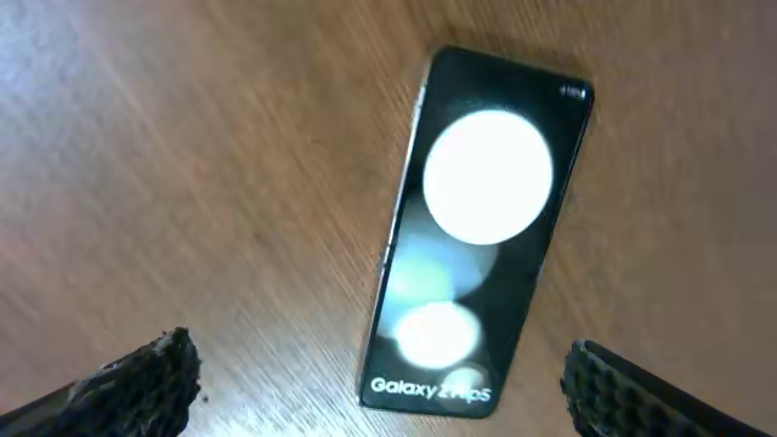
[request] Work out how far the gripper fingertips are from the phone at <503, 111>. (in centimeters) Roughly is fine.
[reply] 12 centimeters
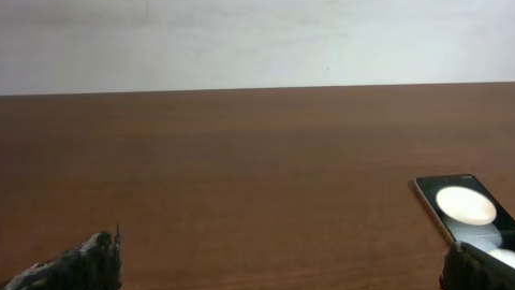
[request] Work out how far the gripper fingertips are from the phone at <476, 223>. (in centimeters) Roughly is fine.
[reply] 31 centimeters
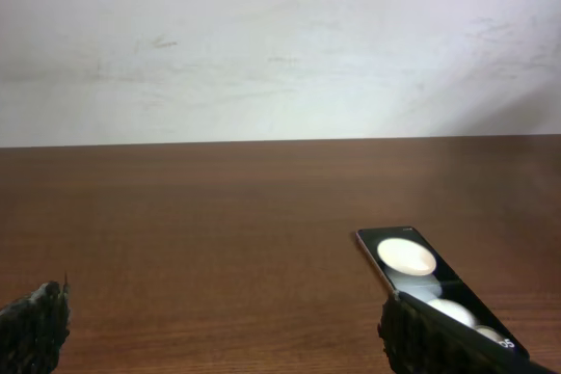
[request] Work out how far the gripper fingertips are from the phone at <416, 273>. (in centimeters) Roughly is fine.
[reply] 31 centimeters
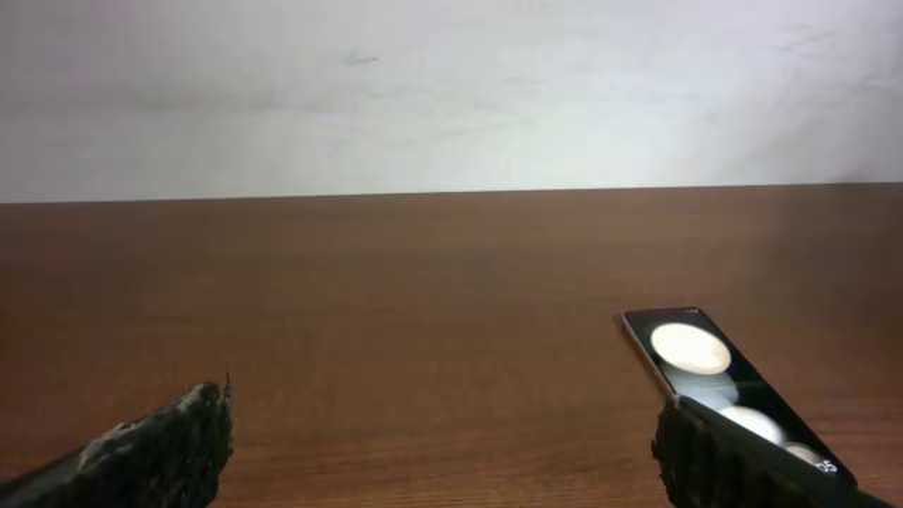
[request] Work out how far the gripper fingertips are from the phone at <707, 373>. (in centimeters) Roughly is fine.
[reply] 31 centimeters
